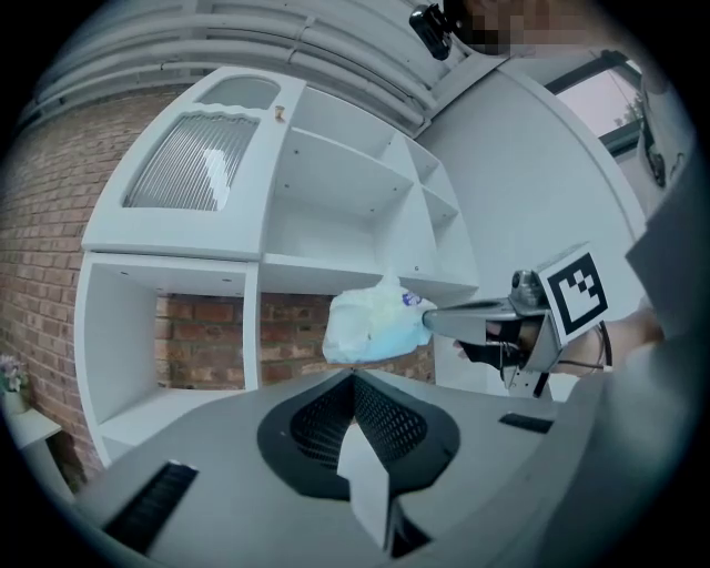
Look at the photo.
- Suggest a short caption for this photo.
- Gripper holding a pale package near white shelves
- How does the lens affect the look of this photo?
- It is a wide fisheye-style view with curved lines and dark, rounded corners.
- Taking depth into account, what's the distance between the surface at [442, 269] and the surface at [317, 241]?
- approx 51.7 centimetres
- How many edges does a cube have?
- Twelve edges
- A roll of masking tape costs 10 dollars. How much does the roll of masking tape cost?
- The roll of masking tape costs 10 dollars.
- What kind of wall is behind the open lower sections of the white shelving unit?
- A brick wall
